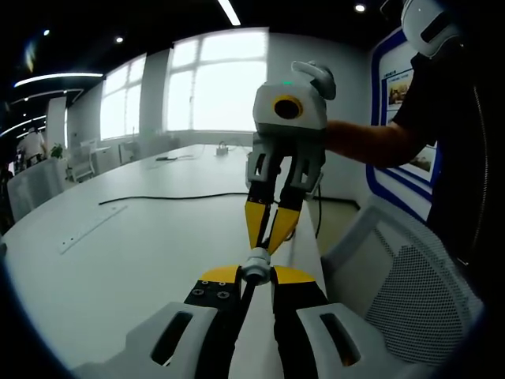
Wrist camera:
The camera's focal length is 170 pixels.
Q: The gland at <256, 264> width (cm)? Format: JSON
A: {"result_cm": 2.1}
